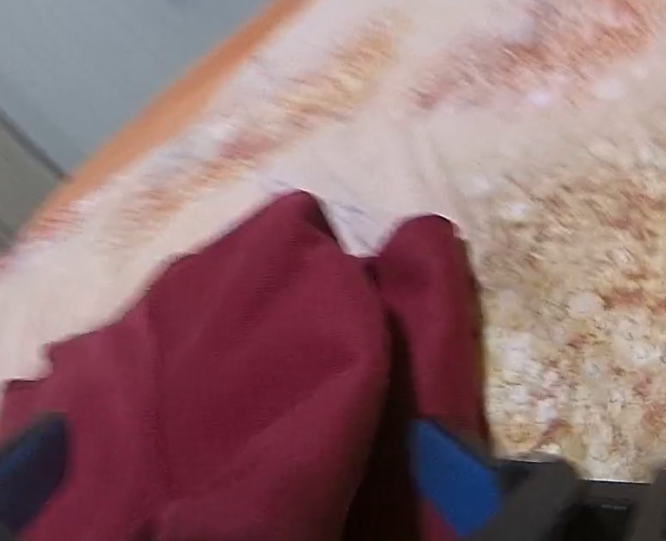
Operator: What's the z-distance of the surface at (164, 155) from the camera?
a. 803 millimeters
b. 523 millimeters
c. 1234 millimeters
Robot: b
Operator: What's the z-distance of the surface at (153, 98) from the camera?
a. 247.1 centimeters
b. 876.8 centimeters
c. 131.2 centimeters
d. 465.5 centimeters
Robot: a
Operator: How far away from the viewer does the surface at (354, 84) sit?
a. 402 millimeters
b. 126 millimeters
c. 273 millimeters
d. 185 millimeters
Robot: a
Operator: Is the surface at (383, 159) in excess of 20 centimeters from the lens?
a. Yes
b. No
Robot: a
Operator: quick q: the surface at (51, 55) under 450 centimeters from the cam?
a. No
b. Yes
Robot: b
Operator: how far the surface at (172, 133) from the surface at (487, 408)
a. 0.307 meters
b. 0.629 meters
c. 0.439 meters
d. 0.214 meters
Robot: c
